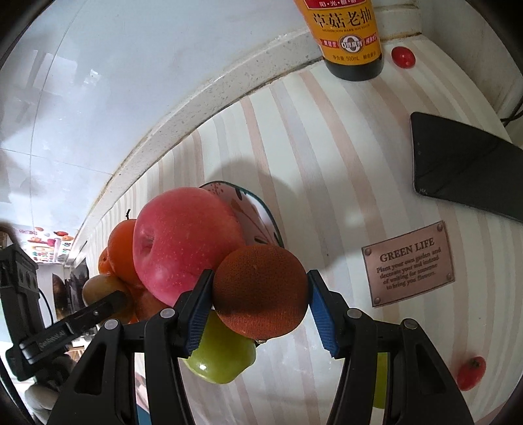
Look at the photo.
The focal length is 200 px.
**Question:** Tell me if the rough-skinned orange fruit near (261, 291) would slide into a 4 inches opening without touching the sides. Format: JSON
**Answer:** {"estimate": true}

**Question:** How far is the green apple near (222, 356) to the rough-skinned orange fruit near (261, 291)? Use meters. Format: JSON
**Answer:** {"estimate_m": 0.059}

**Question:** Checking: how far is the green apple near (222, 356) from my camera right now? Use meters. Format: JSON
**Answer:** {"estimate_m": 0.105}

